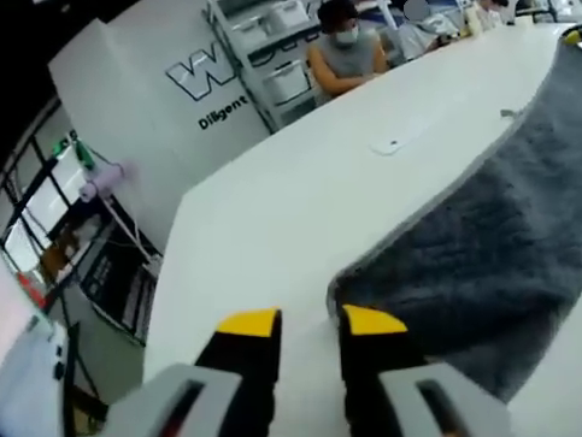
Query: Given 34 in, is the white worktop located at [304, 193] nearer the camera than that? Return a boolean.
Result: true
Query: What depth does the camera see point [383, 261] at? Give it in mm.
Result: 186
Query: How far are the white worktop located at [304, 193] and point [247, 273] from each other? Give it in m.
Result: 0.166
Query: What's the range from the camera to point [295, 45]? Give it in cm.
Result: 210.2
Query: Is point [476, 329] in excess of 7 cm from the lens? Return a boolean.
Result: true
